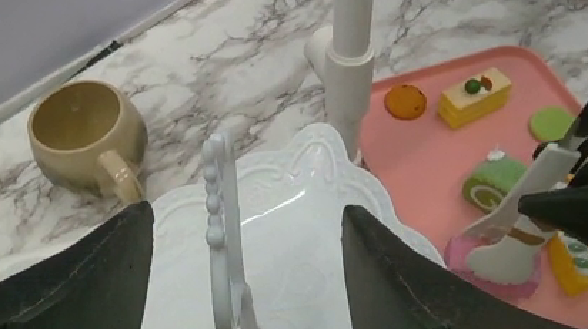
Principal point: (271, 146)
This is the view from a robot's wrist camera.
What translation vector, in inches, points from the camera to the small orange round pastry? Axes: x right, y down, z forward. 5.3, -1.9, 22.4
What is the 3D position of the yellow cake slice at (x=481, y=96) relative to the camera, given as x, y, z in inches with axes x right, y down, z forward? 7.8, -1.9, 20.8
